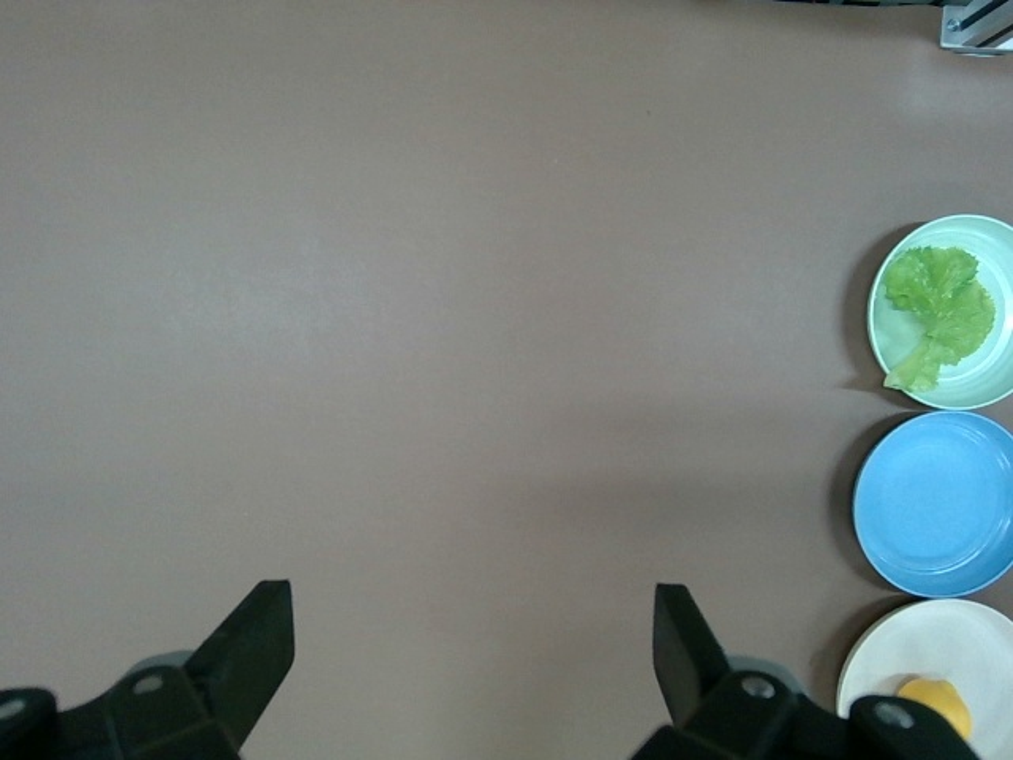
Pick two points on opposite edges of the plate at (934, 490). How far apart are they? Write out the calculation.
Actual size ≈ 19.5 cm
Edge pixels: (933, 412), (933, 596)
Size in the image = 596 - 412 = 184 px
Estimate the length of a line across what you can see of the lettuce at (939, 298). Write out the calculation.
Actual size ≈ 12.6 cm
Edge pixels: (939, 247), (939, 371)
Size in the image = 371 - 247 = 124 px
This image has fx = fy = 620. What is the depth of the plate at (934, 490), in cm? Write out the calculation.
Distance from the camera = focal length × actual size / size in the image = 620 × 19.5 / 184 = 65.7 cm
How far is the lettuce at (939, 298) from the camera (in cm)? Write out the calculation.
Distance from the camera = focal length × actual size / size in the image = 620 × 12.6 / 124 = 63.0 cm
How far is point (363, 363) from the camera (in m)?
0.613
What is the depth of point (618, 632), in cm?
64.3
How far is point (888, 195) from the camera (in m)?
0.635
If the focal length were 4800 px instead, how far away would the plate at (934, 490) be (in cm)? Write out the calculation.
Distance from the camera = focal length × actual size / size in the image = 4800 × 19.5 / 184 = 508.7 cm
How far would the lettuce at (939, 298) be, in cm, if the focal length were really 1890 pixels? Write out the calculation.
Distance from the camera = focal length × actual size / size in the image = 1890 × 12.6 / 124 = 192.0 cm
